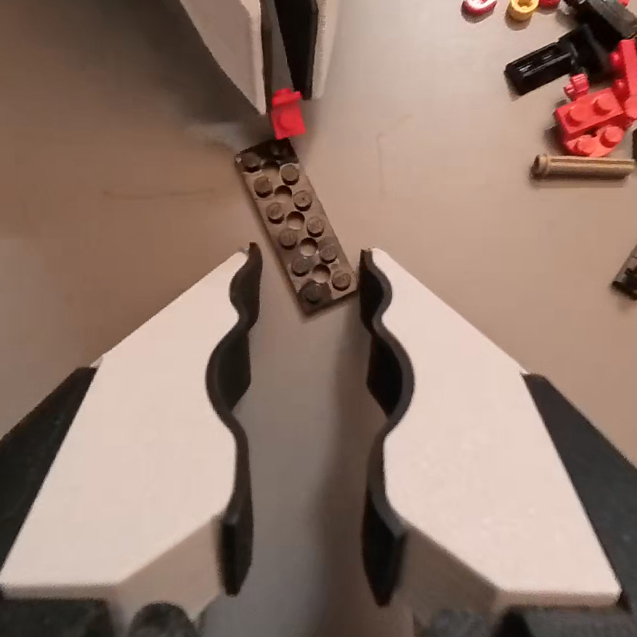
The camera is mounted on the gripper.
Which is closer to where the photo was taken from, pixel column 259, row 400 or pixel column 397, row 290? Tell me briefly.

Looks like pixel column 397, row 290.

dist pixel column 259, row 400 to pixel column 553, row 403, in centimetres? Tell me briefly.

They're about 8.2 centimeters apart.

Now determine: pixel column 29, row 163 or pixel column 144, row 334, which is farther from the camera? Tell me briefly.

Pixel column 29, row 163 is the farther one.

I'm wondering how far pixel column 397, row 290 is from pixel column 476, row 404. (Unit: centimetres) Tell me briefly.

Around 3.3 centimeters.

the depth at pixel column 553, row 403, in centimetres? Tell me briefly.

8.8 centimeters.

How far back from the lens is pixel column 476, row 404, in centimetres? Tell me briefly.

Roughly 8.7 centimeters from the viewpoint.

